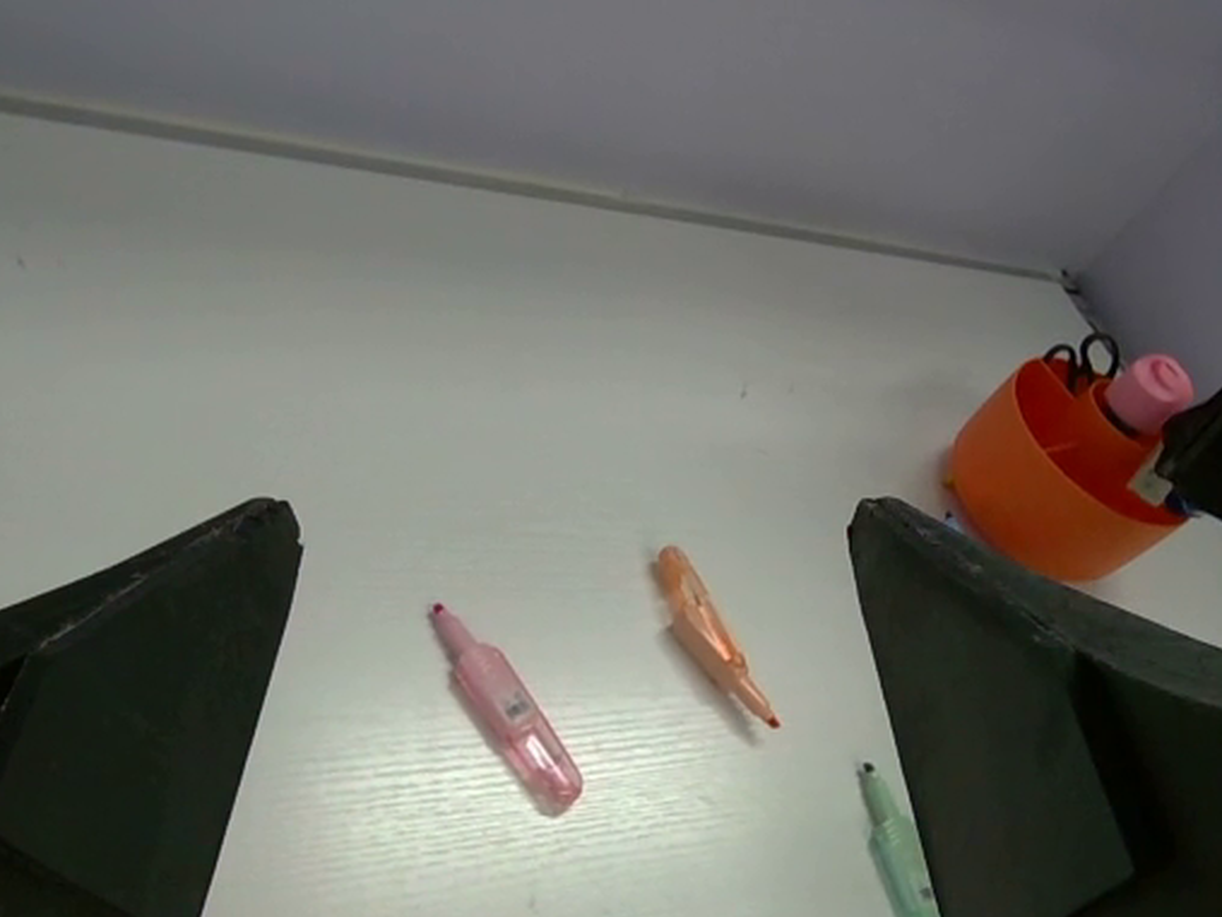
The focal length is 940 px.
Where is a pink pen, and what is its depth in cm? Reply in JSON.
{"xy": [503, 711], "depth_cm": 45.4}
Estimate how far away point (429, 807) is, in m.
0.421
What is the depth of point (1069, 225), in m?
0.965
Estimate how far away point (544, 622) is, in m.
0.504
